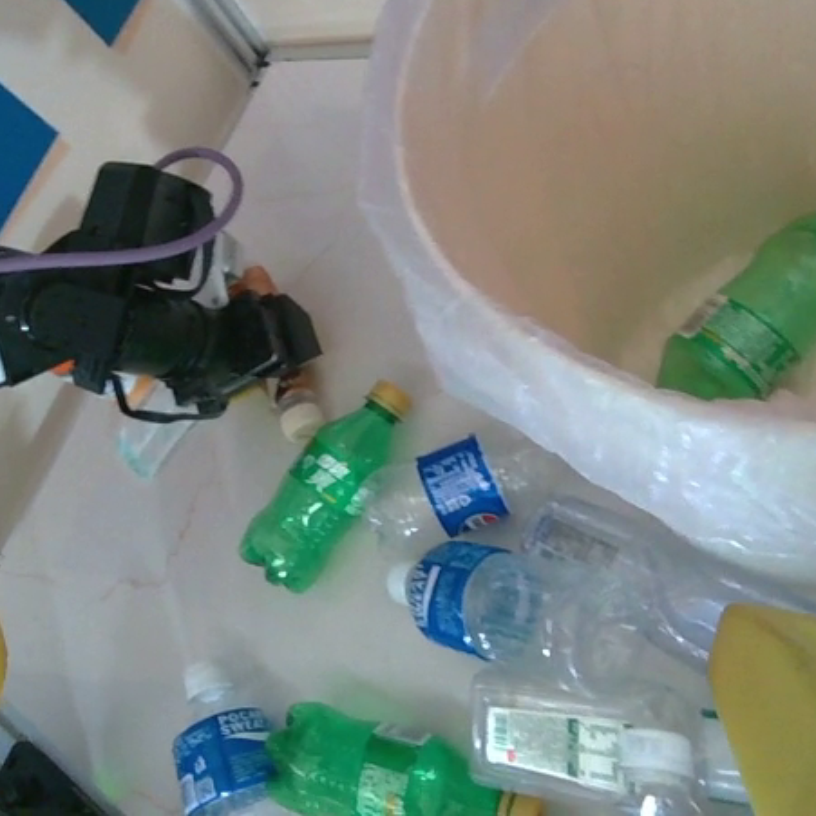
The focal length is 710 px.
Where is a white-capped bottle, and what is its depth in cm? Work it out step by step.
Pixel: (465, 485)
Endpoints: (449, 445), (481, 527)
Size in pixels = sqrt((481 - 449)^2 + (527 - 445)^2) = 88 px
Real size ≈ 5.4 cm
Distance = focal length * real size / size in pixels = 710 * 5.4 / 88 = 43.6 cm
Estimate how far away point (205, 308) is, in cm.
48.8
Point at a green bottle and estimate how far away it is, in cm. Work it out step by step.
Pixel: (811, 277)
Endpoints: (731, 281), (804, 354)
Size in pixels = sqrt((804 - 731)^2 + (354 - 281)^2) = 103 px
Real size ≈ 5.4 cm
Distance = focal length * real size / size in pixels = 710 * 5.4 / 103 = 37.2 cm
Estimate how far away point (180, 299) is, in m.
0.461
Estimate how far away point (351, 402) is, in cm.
56.8
